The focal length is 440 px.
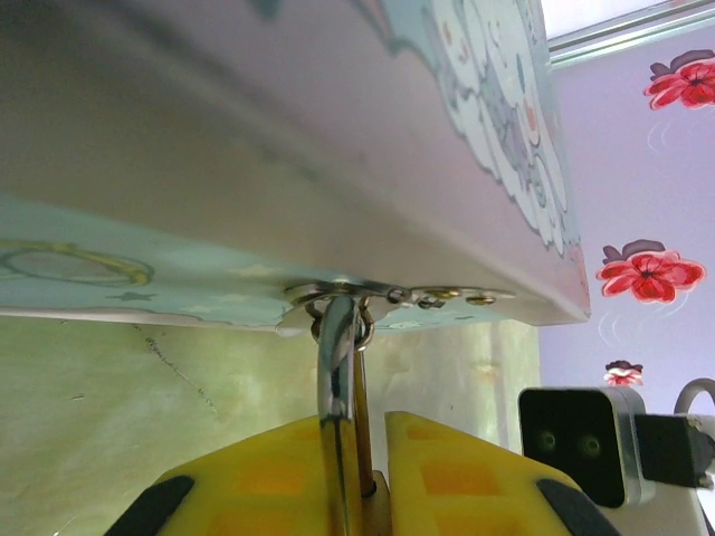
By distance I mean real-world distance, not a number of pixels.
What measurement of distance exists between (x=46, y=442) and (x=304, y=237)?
71 millimetres

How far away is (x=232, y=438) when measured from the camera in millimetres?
121

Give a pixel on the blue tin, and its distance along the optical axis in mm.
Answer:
[279, 134], 36 mm

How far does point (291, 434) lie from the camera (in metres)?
0.078

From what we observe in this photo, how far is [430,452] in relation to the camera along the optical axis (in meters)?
0.071

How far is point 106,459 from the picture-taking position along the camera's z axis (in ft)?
0.300

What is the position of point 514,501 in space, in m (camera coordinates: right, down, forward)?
(0.021, 0.032, 0.059)

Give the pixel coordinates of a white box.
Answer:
[369, 168]

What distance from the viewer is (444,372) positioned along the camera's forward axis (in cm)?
26.7

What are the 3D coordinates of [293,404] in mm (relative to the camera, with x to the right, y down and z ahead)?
(-21, 45, 144)

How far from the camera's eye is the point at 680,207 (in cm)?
58.3

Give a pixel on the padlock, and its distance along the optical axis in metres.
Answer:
(334, 380), 0.069 metres

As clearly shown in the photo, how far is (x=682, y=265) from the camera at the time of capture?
1.870ft

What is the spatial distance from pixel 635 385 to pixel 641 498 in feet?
1.639

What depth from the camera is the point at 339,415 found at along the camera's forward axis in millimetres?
68

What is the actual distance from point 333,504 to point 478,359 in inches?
11.32

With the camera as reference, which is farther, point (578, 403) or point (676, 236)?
point (676, 236)

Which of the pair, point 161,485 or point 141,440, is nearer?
point 161,485

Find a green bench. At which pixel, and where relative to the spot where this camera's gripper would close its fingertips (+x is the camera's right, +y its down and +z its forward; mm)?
(123,391), offset (-52, -3, 0)

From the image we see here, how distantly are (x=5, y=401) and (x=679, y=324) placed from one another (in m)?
0.680

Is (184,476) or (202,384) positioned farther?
(202,384)
